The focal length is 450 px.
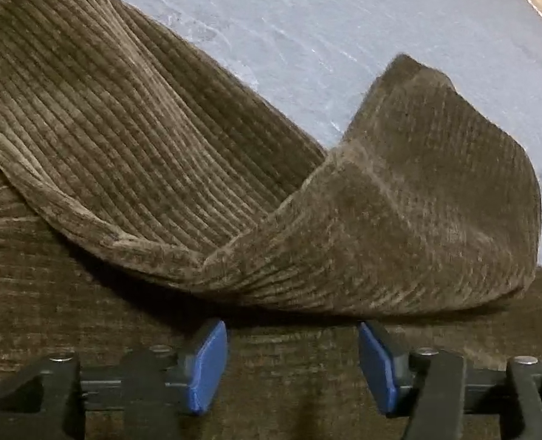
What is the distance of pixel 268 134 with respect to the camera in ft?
0.818

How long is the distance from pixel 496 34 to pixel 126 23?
749mm

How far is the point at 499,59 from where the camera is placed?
0.655 m

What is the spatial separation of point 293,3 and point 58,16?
38.2 centimetres

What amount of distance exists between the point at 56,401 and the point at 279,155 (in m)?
0.193

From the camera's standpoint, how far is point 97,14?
21.5 centimetres

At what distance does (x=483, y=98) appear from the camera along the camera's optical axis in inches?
21.63

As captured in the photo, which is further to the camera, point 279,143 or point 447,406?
point 279,143

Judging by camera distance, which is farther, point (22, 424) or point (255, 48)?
point (255, 48)

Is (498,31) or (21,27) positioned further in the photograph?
(498,31)

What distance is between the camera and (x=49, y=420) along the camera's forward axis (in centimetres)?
6.8

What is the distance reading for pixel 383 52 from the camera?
0.524 m

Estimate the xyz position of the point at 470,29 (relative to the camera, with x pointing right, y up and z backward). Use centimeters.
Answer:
(34.7, 33.9, -68.5)

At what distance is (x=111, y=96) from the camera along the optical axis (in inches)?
8.41

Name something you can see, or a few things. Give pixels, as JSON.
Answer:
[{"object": "olive-brown corduroy pants", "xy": [162, 155]}]

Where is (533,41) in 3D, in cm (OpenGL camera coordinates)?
(56.7, 39.5, -80.3)

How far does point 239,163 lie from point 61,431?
19.2 cm

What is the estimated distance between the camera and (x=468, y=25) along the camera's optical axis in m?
0.691
